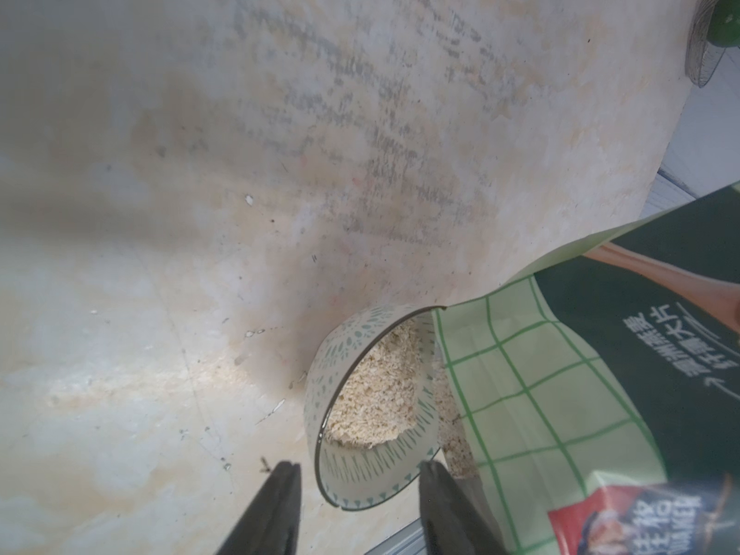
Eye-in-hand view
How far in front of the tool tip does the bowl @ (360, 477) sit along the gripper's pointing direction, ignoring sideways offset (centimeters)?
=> 5.8 centimeters forward.
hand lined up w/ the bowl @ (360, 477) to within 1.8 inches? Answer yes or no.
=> no
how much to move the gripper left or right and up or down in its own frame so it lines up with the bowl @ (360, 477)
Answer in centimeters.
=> 0.6 centimeters right, then 8.8 centimeters down.
